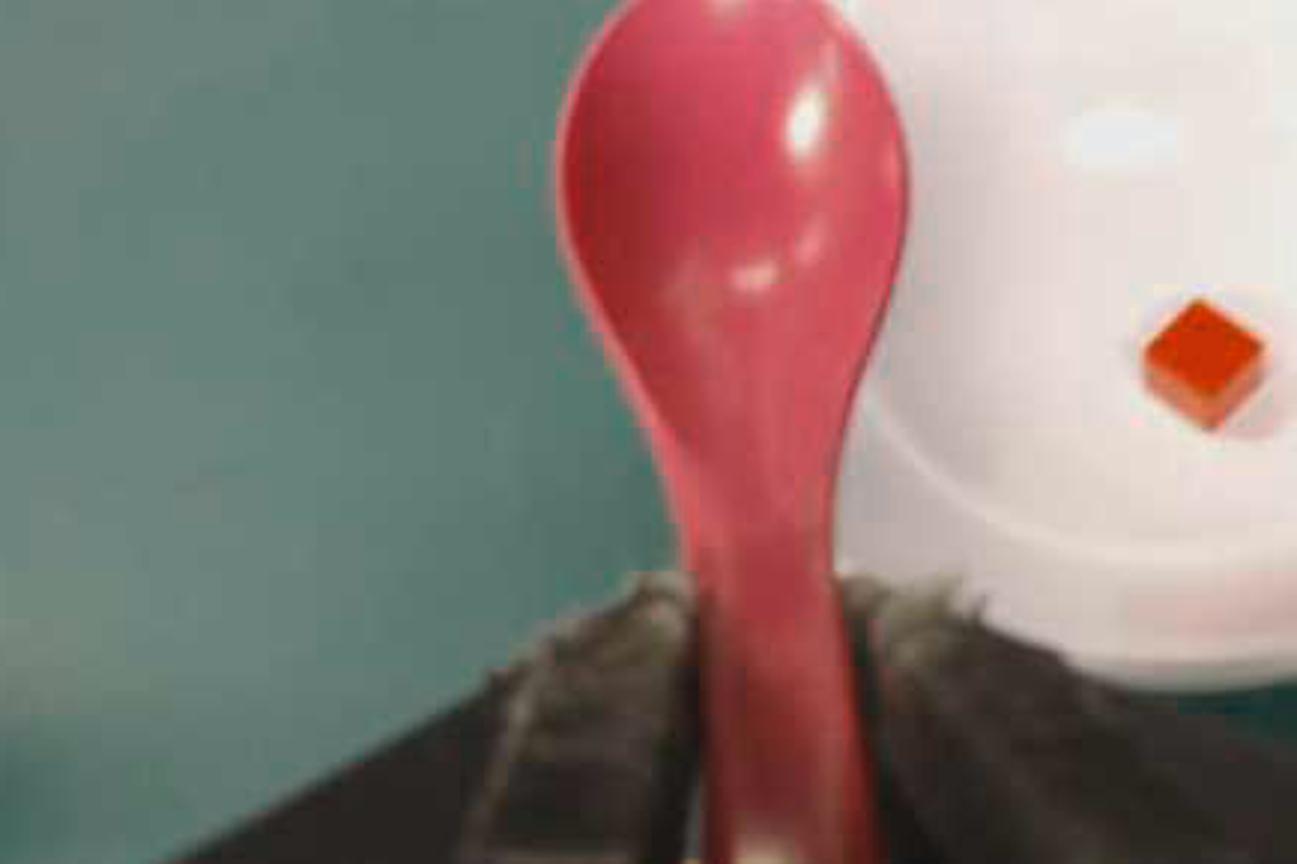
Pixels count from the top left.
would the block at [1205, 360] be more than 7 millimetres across yes
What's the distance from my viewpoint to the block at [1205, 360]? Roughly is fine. roughly 326 millimetres
